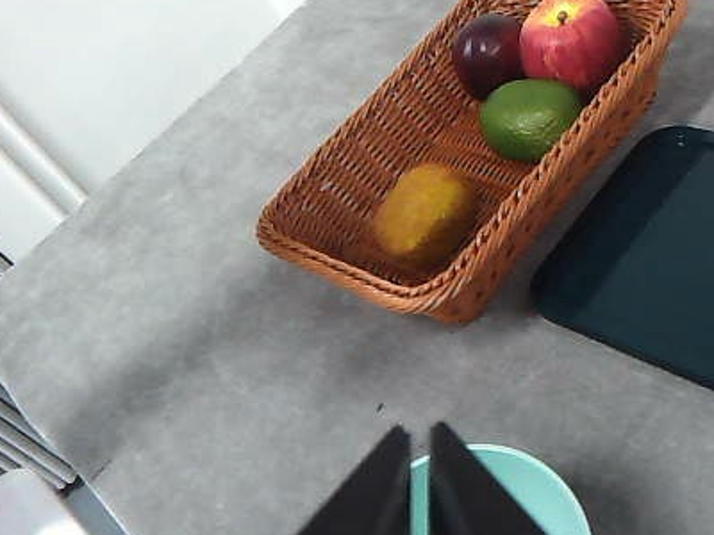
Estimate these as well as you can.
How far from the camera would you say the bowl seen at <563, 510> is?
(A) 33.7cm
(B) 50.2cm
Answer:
A
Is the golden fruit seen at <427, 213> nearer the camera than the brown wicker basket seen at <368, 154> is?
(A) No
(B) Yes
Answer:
B
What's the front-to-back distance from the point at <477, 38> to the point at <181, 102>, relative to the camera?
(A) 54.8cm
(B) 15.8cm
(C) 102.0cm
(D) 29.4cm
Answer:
C
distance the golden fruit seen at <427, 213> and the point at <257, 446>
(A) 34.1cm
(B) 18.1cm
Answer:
B
